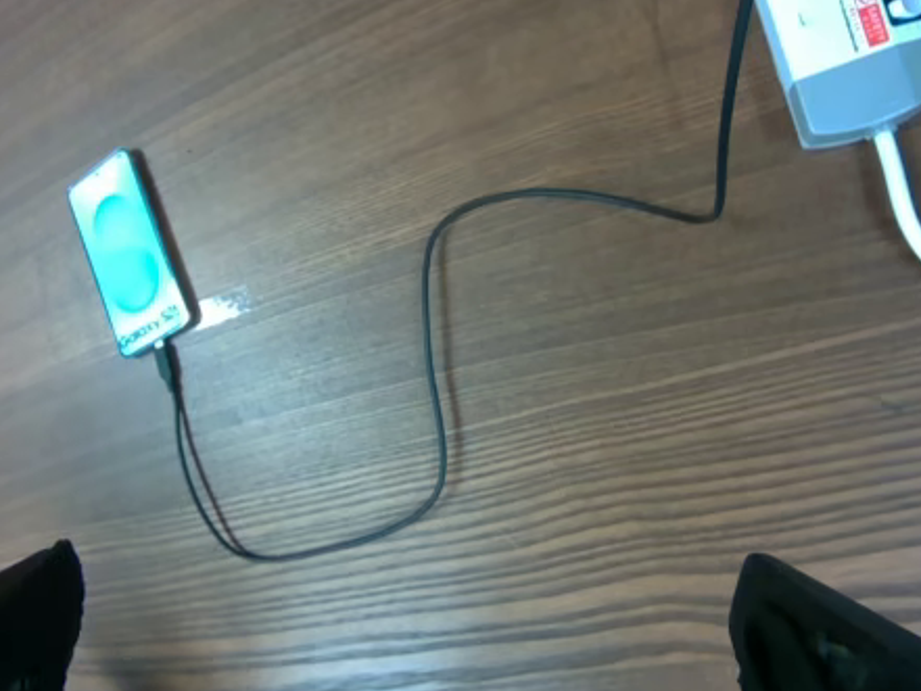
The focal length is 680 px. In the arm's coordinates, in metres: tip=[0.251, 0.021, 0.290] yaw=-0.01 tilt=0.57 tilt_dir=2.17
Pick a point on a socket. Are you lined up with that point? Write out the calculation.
Socket: pixel (848, 57)
Spot straight below the gripper: (599, 416)
Gap right in the picture ≈ 0.116 m
Gap up in the picture ≈ 0.172 m
Picture right, in the arm's axes = (cos(yaw), sin(yaw)) = (cos(-0.01), sin(-0.01)) = (1.000, -0.010)
Picture up, in the arm's axes = (-sin(yaw), cos(yaw)) = (0.010, 1.000)
Move = gap right * picture right + gap up * picture up = 0.116 * (1.000, -0.010) + 0.172 * (0.010, 1.000) = (0.118, 0.171) m
New position = tip + move = (0.251, 0.021) + (0.118, 0.171) = (0.369, 0.192) m
Distance to move = sqrt(0.118^2 + 0.171^2) = 0.208 m
Lined up (within 0.02 m)? 0.208 >= 0.02, so no
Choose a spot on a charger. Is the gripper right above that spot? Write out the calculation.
Charger: pixel (433, 380)
Spot straight below the gripper: (599, 416)
Gap right in the picture ≈ -0.098 m
Gap up in the picture ≈ 0.018 m
Picture right, in the arm's axes = (cos(yaw), sin(yaw)) = (cos(-0.01), sin(-0.01)) = (1.000, -0.010)
Picture up, in the arm's axes = (-sin(yaw), cos(yaw)) = (0.010, 1.000)
Move = gap right * picture right + gap up * picture up = -0.098 * (1.000, -0.010) + 0.018 * (0.010, 1.000) = (-0.098, 0.019) m
New position = tip + move = (0.251, 0.021) + (-0.098, 0.019) = (0.153, 0.040) m
Distance to move = sqrt((-0.098)^2 + 0.019^2) = 0.100 m
Lined up (within 0.02 m)? 0.100 >= 0.02, so no
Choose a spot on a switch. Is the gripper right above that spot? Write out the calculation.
Switch: pixel (911, 5)
Spot straight below the gripper: (599, 416)
Gap right in the picture ≈ 0.142 m
Gap up in the picture ≈ 0.194 m
Picture right, in the arm's axes = (cos(yaw), sin(yaw)) = (cos(-0.01), sin(-0.01)) = (1.000, -0.010)
Picture up, in the arm's axes = (-sin(yaw), cos(yaw)) = (0.010, 1.000)
Move = gap right * picture right + gap up * picture up = 0.142 * (1.000, -0.010) + 0.194 * (0.010, 1.000) = (0.144, 0.193) m
New position = tip + move = (0.251, 0.021) + (0.144, 0.193) = (0.395, 0.214) m
Distance to move = sqrt(0.144^2 + 0.193^2) = 0.241 m
Lined up (within 0.02 m)? 0.241 >= 0.02, so no
